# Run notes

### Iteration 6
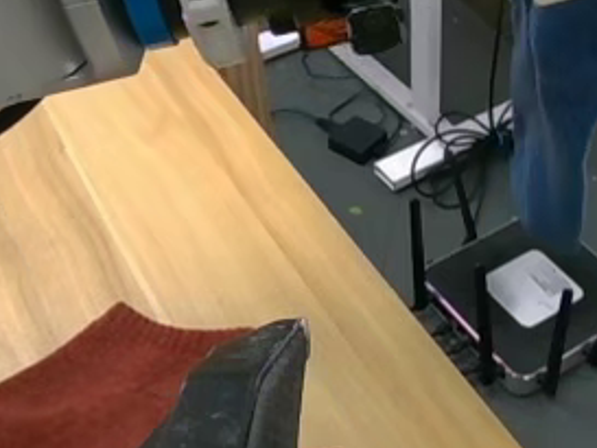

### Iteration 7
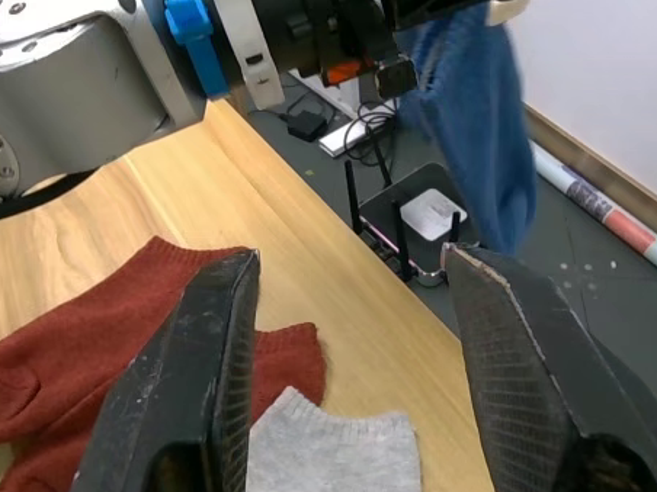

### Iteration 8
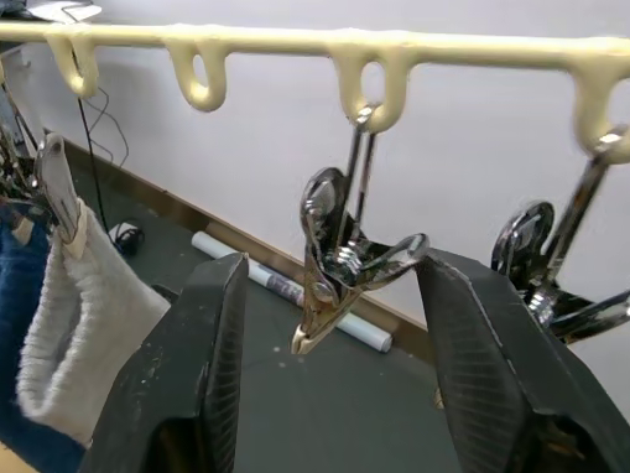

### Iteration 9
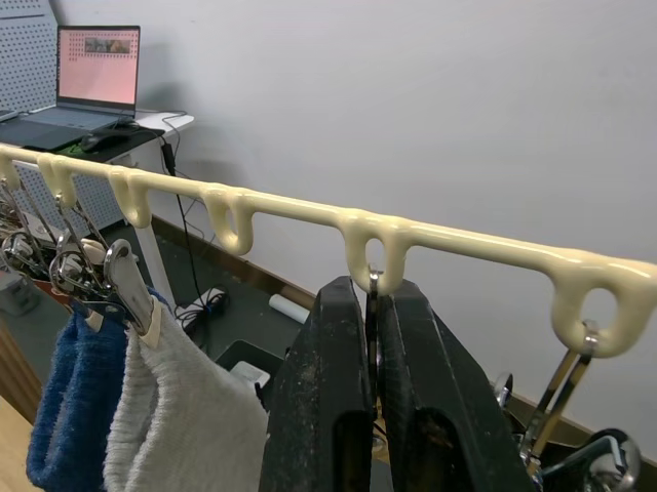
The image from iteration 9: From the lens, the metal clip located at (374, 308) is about 0.085 m away.
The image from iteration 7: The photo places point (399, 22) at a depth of 0.182 m.
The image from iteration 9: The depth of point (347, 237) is 0.088 m.
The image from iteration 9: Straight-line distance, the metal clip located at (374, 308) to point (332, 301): 0.010 m.
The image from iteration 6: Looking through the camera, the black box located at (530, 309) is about 1.069 m away.
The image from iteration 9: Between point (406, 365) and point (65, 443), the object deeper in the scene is point (65, 443).
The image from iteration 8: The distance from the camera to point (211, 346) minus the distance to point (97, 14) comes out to -0.867 m.
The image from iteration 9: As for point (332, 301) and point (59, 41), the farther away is point (59, 41).
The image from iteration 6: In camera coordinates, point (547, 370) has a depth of 1.022 m.
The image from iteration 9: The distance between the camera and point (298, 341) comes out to 0.074 m.
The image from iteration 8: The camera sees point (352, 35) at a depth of 0.101 m.
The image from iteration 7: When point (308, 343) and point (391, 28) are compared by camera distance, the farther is point (308, 343).
